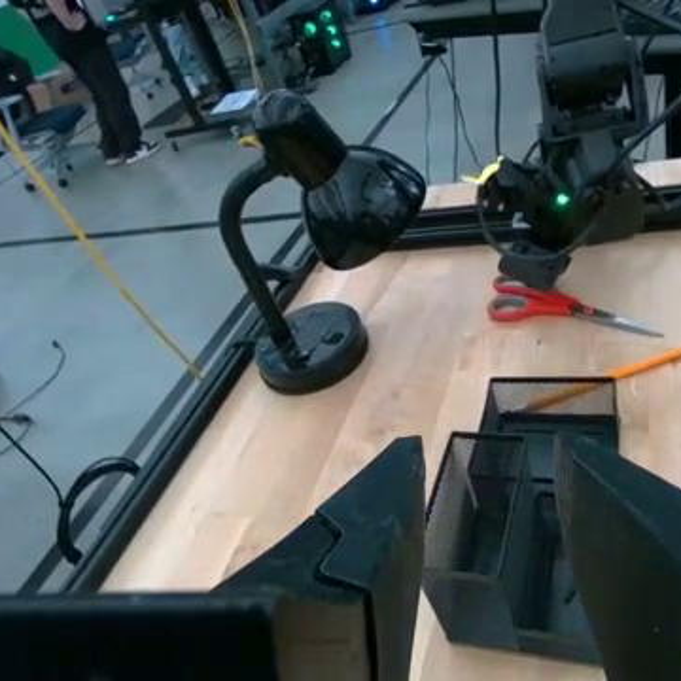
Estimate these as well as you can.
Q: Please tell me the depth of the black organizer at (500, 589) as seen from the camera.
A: 35.0 cm
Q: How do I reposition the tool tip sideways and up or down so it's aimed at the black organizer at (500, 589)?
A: Right 3.1 cm, then down 19.5 cm
